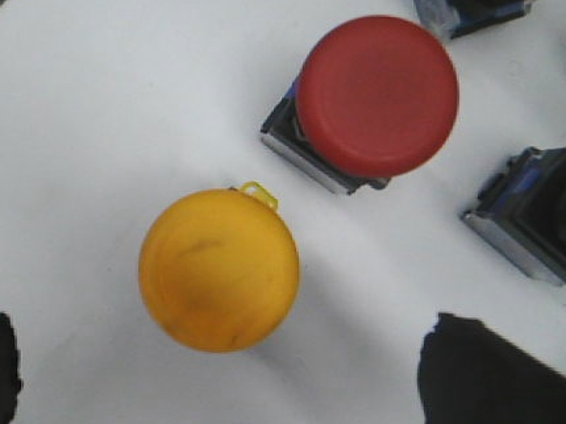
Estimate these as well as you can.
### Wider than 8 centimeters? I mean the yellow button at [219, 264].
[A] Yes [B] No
[B] No

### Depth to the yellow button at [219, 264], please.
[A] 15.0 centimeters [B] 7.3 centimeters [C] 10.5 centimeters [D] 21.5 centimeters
[A] 15.0 centimeters

